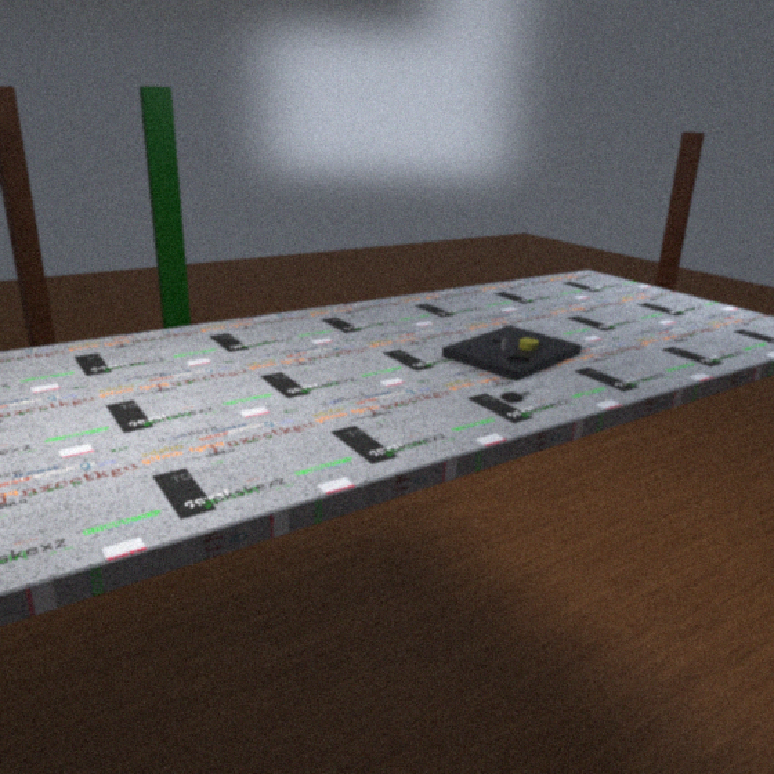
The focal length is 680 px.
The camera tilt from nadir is 68 deg.
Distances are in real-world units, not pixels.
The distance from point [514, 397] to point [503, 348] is 15.1 centimeters.
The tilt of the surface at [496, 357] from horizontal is 2 deg.
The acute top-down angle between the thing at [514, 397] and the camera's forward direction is 54 deg.
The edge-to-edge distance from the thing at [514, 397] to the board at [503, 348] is 4.2 centimeters.
